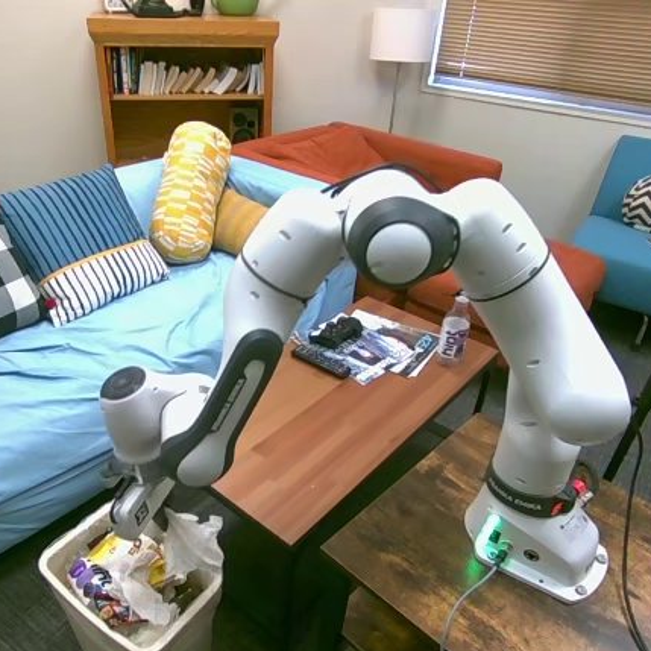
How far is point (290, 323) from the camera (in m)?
0.78
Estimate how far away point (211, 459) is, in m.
0.81
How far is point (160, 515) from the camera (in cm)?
102.1
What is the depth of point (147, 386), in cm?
84.7
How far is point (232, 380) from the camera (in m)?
0.77
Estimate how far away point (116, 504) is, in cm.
90.0
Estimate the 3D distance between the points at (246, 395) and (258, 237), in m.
0.20
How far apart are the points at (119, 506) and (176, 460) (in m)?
0.16
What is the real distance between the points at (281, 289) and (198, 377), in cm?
22.1
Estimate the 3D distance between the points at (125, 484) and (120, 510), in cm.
3.8
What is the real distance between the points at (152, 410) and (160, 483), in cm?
17.5
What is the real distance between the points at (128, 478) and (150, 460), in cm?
5.0
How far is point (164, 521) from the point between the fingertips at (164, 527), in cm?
3.7
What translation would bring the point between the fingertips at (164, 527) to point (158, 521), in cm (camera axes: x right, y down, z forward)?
-0.5, -1.9, -3.2
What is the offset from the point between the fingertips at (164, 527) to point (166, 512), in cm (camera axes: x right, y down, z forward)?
0.8, -3.5, -3.3
